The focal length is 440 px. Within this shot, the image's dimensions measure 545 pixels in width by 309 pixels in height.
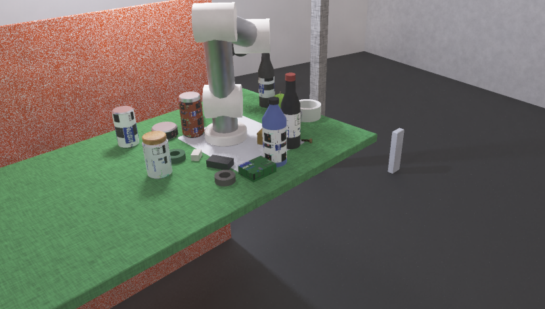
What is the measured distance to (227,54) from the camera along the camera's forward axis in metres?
1.284

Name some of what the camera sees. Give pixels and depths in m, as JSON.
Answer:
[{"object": "bottle", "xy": [291, 112], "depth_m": 1.326}, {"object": "jar", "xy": [191, 114], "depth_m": 1.429}]

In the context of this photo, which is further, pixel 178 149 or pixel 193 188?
pixel 178 149

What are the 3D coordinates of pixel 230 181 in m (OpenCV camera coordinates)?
(-0.113, 0.073, 1.199)

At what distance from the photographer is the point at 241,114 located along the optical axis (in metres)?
1.389

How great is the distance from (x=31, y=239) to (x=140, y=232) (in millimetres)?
246

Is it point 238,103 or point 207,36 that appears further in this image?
point 238,103

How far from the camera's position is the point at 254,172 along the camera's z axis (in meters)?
1.206

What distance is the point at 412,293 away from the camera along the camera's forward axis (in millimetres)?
2060

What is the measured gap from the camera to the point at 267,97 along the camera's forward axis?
167.8cm

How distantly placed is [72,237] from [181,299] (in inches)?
45.17

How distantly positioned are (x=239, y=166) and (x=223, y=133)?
0.694 ft

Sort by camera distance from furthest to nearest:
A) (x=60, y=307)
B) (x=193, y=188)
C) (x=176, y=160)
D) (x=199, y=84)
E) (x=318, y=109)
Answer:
(x=199, y=84), (x=318, y=109), (x=176, y=160), (x=193, y=188), (x=60, y=307)

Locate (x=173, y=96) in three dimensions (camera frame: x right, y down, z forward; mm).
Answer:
(-423, -247, 1891)

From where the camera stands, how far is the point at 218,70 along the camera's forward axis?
4.269 ft

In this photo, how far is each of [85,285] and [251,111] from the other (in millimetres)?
940

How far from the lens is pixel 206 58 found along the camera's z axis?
1298 mm

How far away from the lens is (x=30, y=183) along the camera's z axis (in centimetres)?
123.5
